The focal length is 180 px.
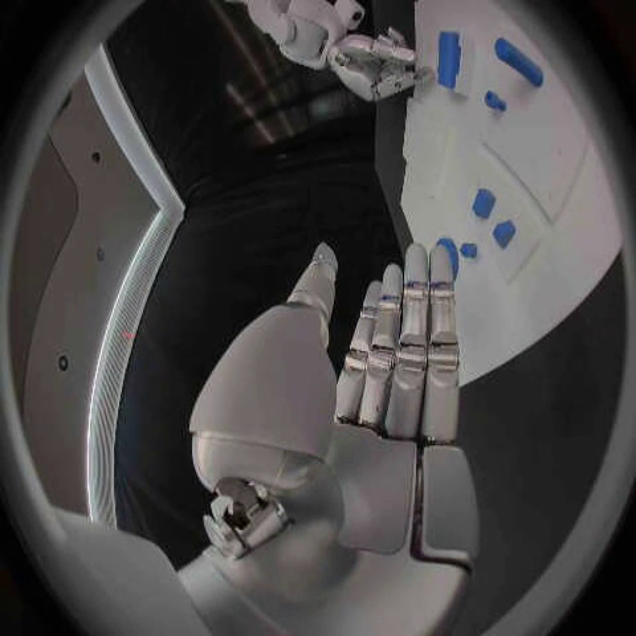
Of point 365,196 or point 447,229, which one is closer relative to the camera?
point 447,229

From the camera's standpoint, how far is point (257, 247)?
0.994m

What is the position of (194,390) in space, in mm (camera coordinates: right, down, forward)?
(-646, 296, 770)

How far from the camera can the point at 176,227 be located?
137.6cm

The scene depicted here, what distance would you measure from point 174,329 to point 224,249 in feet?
1.752

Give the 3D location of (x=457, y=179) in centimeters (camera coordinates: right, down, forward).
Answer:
(17.8, -14.3, 16.0)

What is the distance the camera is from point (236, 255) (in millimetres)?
1014

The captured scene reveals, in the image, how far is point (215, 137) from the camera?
3.369ft

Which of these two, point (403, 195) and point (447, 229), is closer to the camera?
point (447, 229)

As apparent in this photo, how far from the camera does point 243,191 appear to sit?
126.6 cm

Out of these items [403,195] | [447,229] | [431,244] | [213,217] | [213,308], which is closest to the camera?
[447,229]

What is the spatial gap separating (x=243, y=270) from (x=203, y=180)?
3.752 feet

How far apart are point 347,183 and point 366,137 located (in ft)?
1.212

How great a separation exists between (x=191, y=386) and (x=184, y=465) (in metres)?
0.342

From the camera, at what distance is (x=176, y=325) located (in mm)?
938

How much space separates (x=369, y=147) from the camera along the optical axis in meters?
1.024

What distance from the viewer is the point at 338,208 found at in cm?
96.9

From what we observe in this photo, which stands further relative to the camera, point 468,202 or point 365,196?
point 365,196

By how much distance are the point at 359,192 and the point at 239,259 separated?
80.5 centimetres

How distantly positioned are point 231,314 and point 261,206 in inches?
26.48

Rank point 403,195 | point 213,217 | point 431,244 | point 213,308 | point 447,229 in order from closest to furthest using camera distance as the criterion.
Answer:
point 447,229 < point 431,244 < point 403,195 < point 213,308 < point 213,217

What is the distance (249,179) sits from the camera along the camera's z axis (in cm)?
127.9

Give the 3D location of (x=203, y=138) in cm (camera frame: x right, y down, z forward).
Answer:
(-96.3, -120.8, 101.8)
